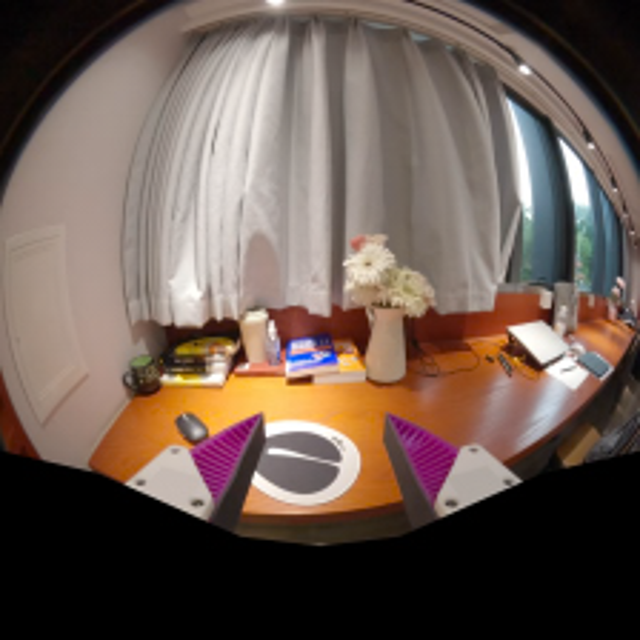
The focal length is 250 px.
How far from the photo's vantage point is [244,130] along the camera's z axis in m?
0.503

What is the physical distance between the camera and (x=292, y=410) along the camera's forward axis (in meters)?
0.577

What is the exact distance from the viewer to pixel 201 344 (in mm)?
725

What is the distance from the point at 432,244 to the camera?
69.1 centimetres

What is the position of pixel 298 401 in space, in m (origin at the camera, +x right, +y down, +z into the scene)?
(-0.056, 0.208, 0.609)

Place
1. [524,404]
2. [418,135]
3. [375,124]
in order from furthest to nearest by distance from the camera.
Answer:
[418,135] > [375,124] > [524,404]

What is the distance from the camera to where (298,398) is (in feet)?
2.036

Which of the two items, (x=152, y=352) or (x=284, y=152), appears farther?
(x=152, y=352)

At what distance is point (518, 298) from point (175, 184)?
4.562 feet

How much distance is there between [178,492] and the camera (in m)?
0.062

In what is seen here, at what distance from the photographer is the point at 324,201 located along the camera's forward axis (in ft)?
1.932

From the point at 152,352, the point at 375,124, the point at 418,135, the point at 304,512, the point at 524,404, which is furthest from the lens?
the point at 152,352

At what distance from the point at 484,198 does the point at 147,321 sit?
1.216m

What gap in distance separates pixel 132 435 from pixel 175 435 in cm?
12.8

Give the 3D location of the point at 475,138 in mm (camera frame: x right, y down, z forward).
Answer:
(545, -634, 556)

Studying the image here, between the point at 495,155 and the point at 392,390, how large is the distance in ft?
3.180

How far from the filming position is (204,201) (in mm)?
530

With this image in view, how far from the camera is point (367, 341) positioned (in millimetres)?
895

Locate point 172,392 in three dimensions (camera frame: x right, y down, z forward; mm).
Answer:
(-430, 214, 613)

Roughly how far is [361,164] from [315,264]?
0.322 m

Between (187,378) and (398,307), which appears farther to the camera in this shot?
(187,378)

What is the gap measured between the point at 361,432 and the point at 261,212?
0.585 m

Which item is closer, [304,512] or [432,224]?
[304,512]
